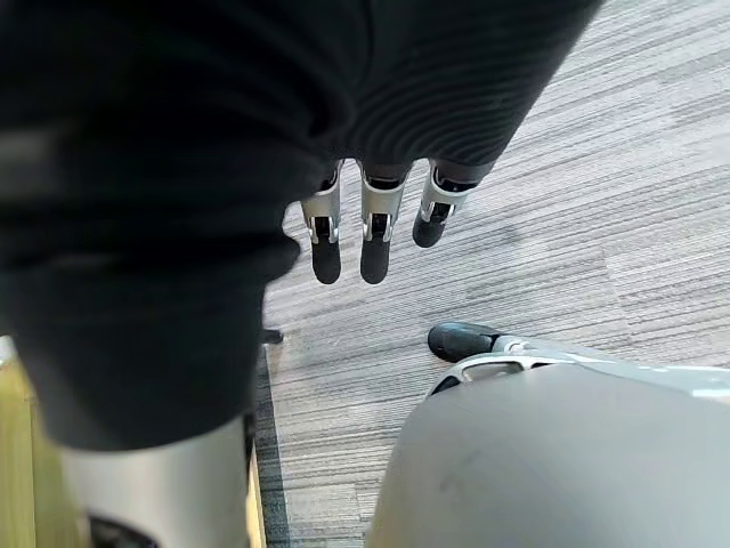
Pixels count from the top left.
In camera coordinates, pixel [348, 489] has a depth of 58 cm.
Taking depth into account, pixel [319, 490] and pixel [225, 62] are 67 cm apart.
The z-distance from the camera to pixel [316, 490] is 60 cm.
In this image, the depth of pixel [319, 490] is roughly 59 cm.
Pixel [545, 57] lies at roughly 6 cm from the camera.
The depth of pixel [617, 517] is 9 cm.
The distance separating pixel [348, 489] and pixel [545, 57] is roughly 64 cm.
